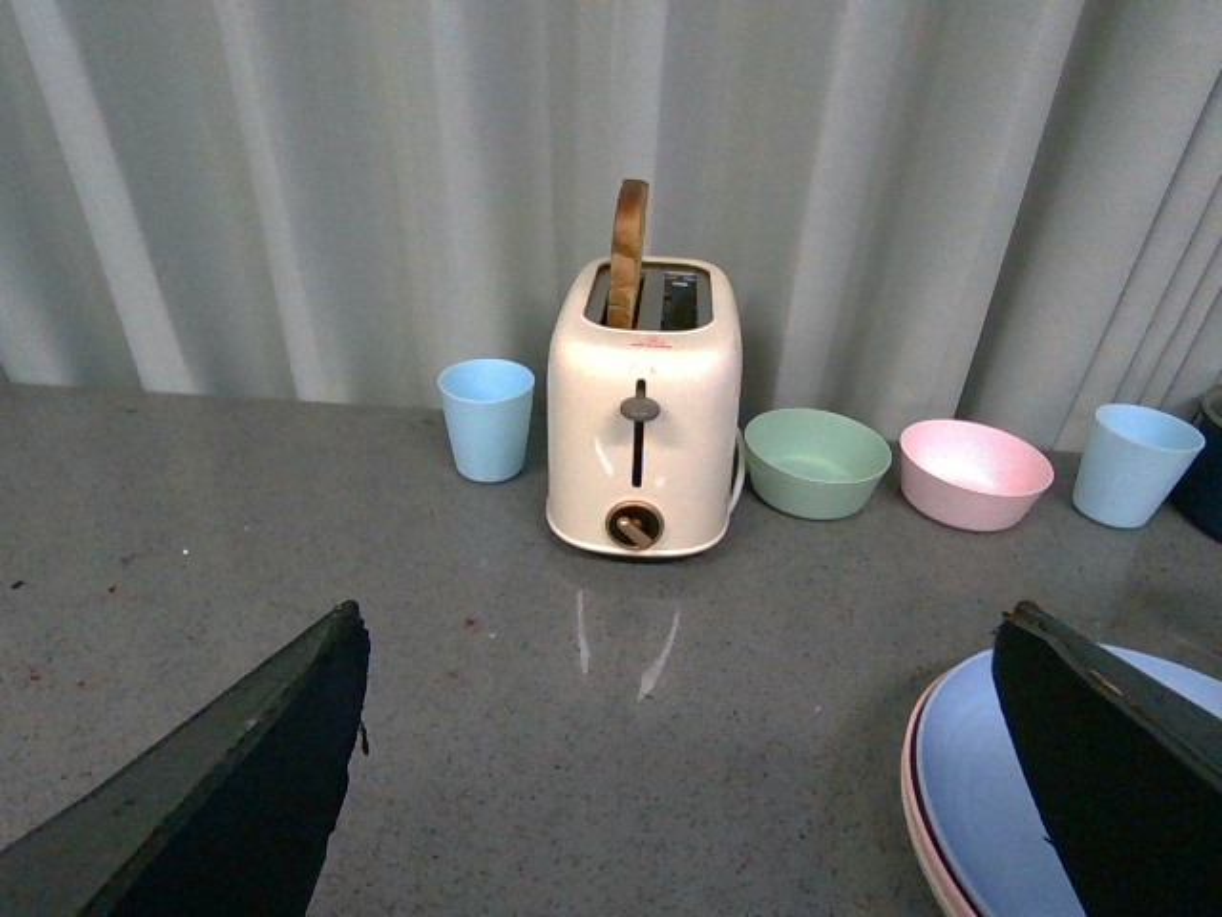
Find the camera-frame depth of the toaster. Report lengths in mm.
503
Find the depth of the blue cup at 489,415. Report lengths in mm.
611
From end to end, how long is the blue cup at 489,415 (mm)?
109
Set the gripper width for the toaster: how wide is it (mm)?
125
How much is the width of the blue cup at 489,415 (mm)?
67
